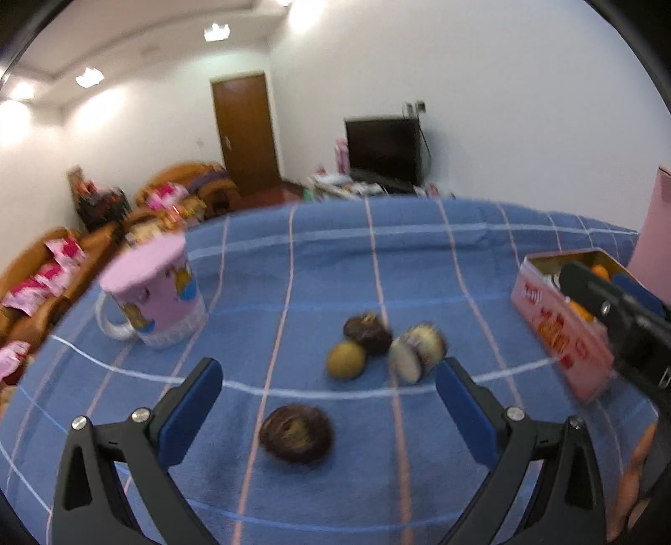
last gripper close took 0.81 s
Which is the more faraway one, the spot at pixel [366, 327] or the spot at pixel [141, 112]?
The spot at pixel [141, 112].
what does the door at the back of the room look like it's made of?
wood, by the look of it
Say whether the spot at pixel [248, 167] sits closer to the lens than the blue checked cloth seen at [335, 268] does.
No.
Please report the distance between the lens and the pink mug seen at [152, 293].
7.3 inches.
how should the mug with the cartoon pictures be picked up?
gently, by its handle, keeping it upright
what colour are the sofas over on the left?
brown
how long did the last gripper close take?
0.81 s
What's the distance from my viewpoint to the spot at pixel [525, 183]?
34.8 inches.
